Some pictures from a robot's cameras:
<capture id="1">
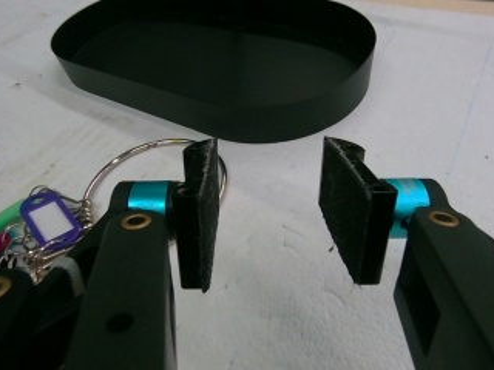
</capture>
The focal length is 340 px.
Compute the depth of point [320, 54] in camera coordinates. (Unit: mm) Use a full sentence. The estimated depth of point [320, 54] from the camera is 277 millimeters.
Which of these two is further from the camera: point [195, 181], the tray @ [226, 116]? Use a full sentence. In this photo, of point [195, 181] and the tray @ [226, 116], the more distant one is the tray @ [226, 116].
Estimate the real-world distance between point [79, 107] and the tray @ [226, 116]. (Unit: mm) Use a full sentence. The straight-line distance between point [79, 107] and the tray @ [226, 116] is 147 millimeters.
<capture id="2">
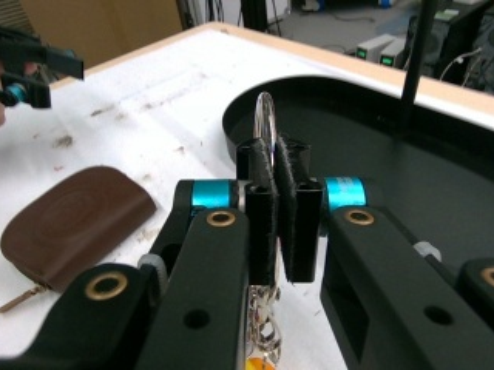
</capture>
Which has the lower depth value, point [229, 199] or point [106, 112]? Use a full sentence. Between point [229, 199] and point [106, 112], the one more in the foreground is point [229, 199].
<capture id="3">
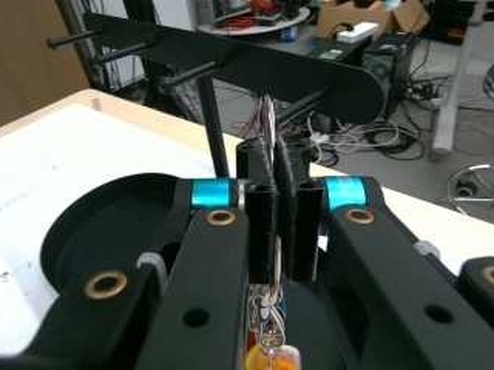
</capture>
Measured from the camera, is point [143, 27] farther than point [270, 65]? yep
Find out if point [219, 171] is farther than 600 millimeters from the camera nope
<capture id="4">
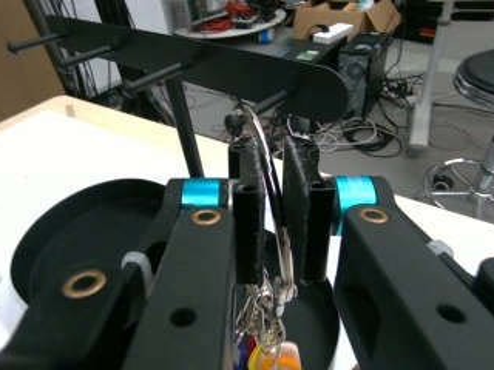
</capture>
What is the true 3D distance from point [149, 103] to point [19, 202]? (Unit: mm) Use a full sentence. The 3D distance between point [149, 103] and point [19, 202] comes to 1106 millimeters.
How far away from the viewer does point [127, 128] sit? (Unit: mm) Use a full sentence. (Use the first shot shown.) Point [127, 128] has a depth from the camera of 249 millimeters.
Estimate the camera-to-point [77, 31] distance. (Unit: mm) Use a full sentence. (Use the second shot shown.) The camera is separated from point [77, 31] by 1608 millimeters.
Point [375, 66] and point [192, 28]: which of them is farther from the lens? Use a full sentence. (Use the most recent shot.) Seen from the camera, of point [375, 66] and point [192, 28] the further one is point [192, 28].
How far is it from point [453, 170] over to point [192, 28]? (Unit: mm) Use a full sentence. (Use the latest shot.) The straight-line distance between point [453, 170] and point [192, 28] is 2313 millimeters.
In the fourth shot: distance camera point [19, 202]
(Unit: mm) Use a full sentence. Point [19, 202] lies at roughly 396 millimeters from the camera.
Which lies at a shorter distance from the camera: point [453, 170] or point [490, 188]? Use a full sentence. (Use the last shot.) Of point [453, 170] and point [490, 188], the camera is closer to point [490, 188].
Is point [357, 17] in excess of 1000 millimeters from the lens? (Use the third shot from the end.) yep
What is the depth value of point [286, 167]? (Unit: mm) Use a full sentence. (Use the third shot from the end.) The range from the camera to point [286, 167] is 96 millimeters.
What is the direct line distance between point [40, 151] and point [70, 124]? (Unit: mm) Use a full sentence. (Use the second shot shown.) The Euclidean distance from point [40, 151] to point [70, 124] measures 58 millimeters.
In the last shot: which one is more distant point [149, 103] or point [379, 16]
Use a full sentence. Of the pair point [149, 103] and point [379, 16], the one farther out is point [379, 16].
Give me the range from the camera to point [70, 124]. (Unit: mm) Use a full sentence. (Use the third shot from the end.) Point [70, 124] is at a depth of 431 millimeters.
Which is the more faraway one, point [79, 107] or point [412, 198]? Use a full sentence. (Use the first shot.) Seen from the camera, of point [79, 107] and point [412, 198] the further one is point [79, 107].
